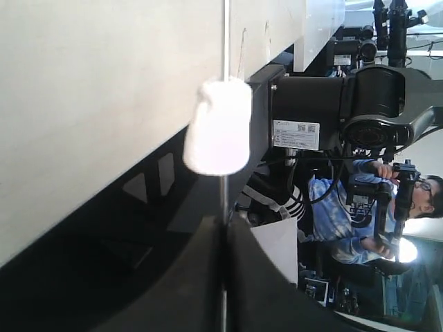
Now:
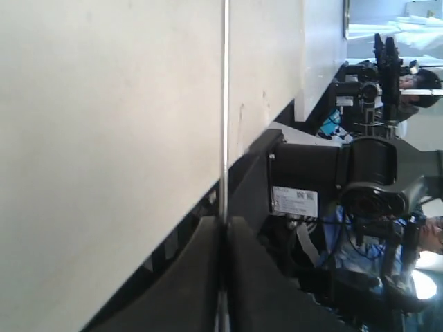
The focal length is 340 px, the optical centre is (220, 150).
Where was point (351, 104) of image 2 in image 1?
[349, 63]
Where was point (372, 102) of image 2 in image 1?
[371, 61]
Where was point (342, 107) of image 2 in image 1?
[340, 66]
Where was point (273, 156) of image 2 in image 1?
[275, 87]
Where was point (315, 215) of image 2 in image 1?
[316, 148]
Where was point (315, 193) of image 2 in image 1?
[317, 125]
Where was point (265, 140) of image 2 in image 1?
[267, 72]
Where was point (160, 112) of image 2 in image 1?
[159, 0]
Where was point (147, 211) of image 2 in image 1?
[145, 109]
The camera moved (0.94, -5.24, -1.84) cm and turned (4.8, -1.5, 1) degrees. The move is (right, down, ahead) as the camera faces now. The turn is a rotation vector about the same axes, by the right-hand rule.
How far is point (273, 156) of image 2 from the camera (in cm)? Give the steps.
In image 1: (275, 87)
Lens distortion: small
With the camera's turn undone = (275, 87) rotated by (-4.8, 1.5, -1) degrees = (283, 115)
Disparity in y = 115 - 156 = -41 px
Pixels from centre = 115 - 150 = -35 px
Depth = (focal length * move down - pixels from centre * move ahead) / disparity = (340 * (-5.24) - (-35) * (-1.84)) / (-41) = (-1781.6 - 64.4) / (-41) = -1846 / (-41) = 45.0 cm
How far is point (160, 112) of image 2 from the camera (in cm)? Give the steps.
In image 1: (159, 0)
Lens distortion: small
With the camera's turn undone = (159, 0) rotated by (-4.8, 1.5, -1) degrees = (168, 34)
Disparity in y = 34 - 112 = -78 px
Pixels from centre = 34 - 150 = -116 px
Depth = (focal length * move down - pixels from centre * move ahead) / disparity = (340 * (-5.24) - (-116) * (-1.84)) / (-78) = (-1781.6 - 213.44) / (-78) = -1995.04 / (-78) = 25.6 cm
